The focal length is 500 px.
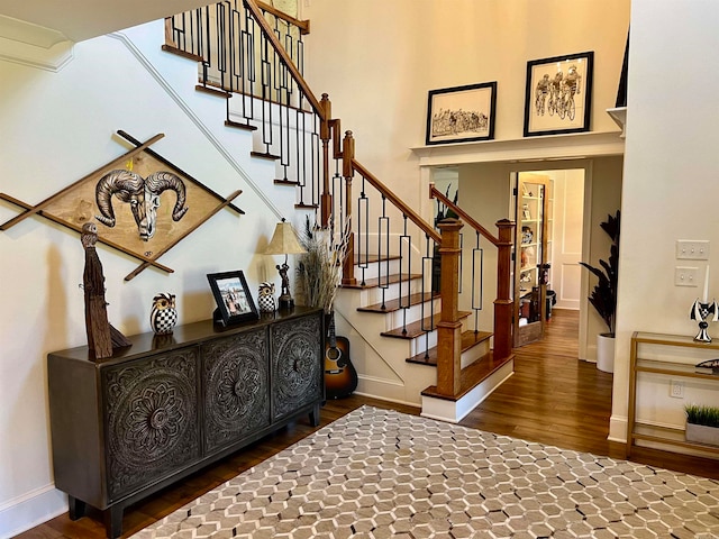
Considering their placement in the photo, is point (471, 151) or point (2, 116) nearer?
point (2, 116)

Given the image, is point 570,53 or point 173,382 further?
point 570,53

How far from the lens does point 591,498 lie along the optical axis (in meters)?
2.63

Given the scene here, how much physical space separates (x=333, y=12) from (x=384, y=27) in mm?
718

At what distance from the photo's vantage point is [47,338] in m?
2.46

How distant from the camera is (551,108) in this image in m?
4.54

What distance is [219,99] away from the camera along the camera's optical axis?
3402 millimetres

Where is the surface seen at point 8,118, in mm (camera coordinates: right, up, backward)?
(-1600, 689, -2283)

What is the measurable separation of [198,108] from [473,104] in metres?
2.80

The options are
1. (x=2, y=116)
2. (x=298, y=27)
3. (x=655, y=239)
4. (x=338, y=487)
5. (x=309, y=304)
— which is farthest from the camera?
(x=298, y=27)

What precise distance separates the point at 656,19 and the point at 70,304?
3.84m

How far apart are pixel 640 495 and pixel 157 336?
8.96 ft

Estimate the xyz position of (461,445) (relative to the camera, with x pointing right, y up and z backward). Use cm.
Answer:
(66, -114, -325)

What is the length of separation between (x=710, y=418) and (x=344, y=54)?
4.82 meters

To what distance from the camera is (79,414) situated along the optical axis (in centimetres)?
231

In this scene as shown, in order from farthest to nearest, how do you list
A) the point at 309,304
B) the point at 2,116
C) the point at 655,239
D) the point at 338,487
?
the point at 309,304
the point at 655,239
the point at 338,487
the point at 2,116

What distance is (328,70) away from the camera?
19.0 feet

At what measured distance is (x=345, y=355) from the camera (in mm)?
4141

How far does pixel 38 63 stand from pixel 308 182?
3313 mm

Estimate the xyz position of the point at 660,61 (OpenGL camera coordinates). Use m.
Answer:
(1.91, 1.33, -3.19)

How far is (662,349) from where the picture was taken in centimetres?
323

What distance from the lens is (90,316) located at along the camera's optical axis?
2328mm

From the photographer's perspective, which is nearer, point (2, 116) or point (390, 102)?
point (2, 116)
